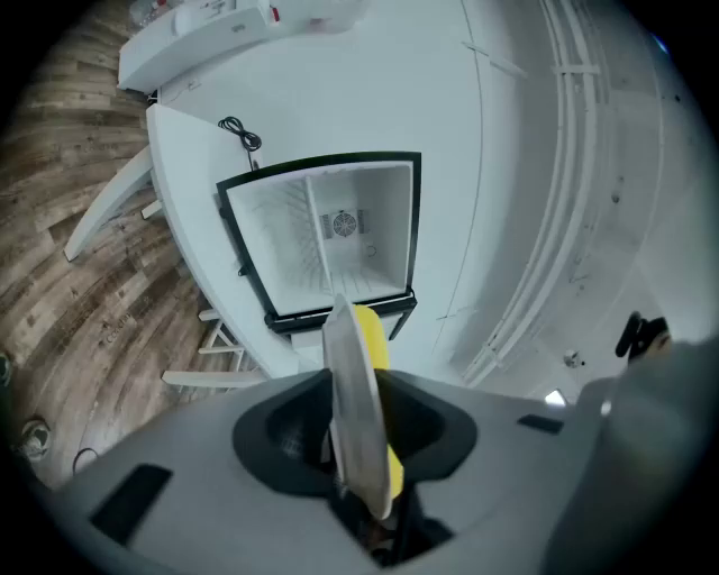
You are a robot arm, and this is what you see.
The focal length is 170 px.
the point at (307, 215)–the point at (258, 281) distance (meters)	0.271
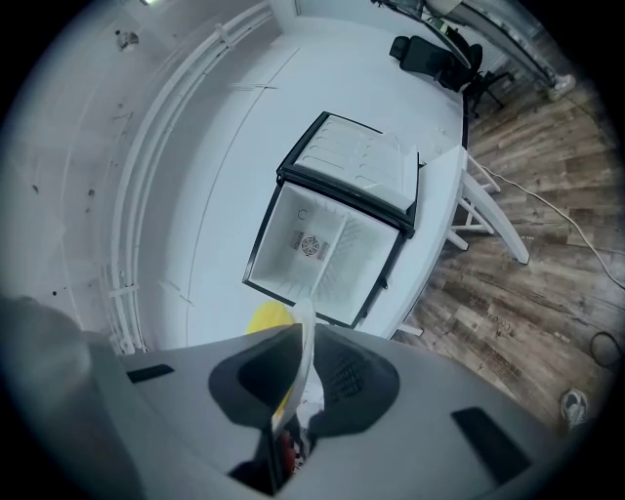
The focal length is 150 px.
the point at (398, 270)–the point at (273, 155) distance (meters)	1.221
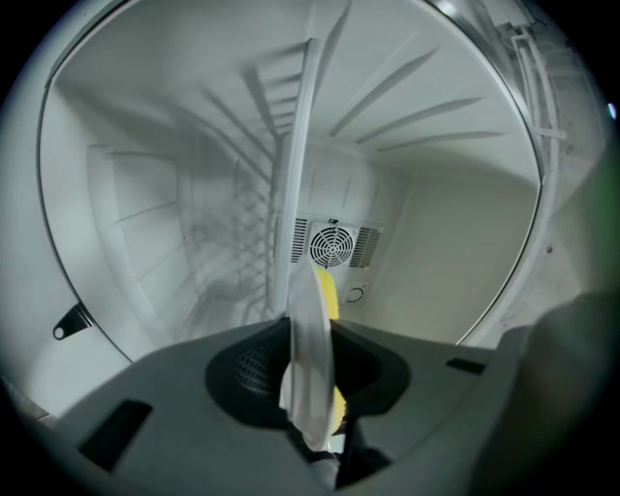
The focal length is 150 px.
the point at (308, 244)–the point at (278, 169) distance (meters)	0.134
